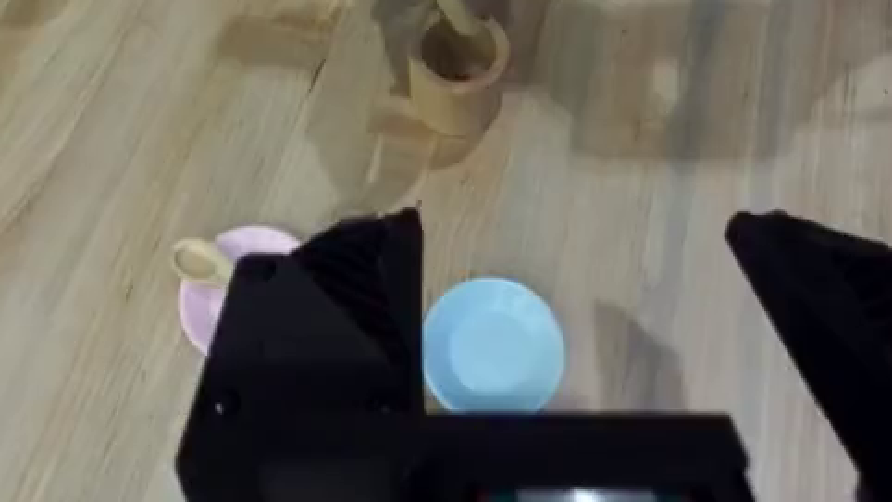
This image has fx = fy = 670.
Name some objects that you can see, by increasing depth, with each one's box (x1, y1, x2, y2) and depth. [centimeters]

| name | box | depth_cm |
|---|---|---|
| light blue plate | [424, 278, 564, 413] | 37.0 |
| pink plate | [178, 226, 300, 356] | 37.8 |
| wooden spoon | [172, 239, 233, 285] | 38.2 |
| wooden cup | [409, 11, 511, 137] | 42.7 |

